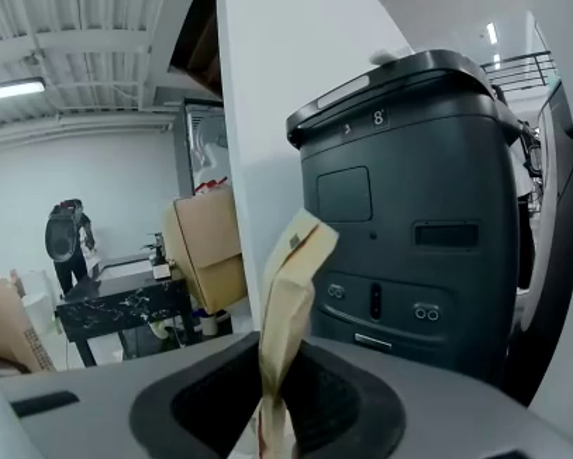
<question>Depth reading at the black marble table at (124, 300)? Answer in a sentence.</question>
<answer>It's about 635 mm away.</answer>
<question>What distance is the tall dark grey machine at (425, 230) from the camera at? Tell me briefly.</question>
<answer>Around 369 mm.</answer>
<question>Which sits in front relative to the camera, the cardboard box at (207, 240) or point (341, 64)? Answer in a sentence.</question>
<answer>Pretty sure it's the cardboard box at (207, 240).</answer>
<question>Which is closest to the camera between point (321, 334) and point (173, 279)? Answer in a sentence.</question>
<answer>Point (321, 334) is closer to the camera.</answer>
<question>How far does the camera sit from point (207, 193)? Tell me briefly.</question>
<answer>Maybe 746 mm.</answer>
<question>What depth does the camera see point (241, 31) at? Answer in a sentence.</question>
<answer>I'd estimate 671 mm.</answer>
